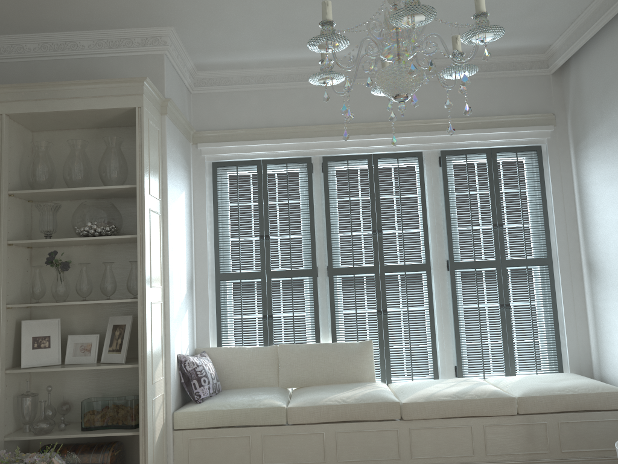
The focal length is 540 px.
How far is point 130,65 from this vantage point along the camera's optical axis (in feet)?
12.9

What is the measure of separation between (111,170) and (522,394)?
3.17 metres

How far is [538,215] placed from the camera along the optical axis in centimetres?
460

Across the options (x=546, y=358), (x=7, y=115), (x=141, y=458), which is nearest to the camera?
(x=141, y=458)

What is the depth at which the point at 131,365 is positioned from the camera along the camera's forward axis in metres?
3.34

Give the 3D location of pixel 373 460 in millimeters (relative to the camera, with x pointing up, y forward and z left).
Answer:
(-1539, 3615, -434)

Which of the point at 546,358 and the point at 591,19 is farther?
the point at 546,358

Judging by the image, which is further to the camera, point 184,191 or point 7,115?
point 184,191

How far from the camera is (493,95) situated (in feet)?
15.3

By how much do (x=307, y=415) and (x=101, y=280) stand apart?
165 centimetres

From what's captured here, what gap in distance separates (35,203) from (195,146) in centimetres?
140

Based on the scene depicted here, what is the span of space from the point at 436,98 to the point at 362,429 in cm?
282

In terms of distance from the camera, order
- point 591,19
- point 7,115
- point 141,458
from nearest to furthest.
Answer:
point 141,458, point 7,115, point 591,19

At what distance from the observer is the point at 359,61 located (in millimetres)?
1766

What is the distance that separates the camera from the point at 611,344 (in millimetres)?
4086

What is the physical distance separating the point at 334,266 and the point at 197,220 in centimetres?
124

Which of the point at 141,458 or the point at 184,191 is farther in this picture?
the point at 184,191

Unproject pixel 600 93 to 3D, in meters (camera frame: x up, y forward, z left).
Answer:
(1.05, 4.07, -2.21)

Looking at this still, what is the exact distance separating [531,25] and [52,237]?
3898 mm

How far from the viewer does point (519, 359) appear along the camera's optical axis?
441 centimetres

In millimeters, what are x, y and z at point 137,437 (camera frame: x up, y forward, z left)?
(-1386, 3620, 1162)

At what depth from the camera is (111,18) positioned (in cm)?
373

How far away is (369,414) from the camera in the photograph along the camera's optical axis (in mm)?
3645
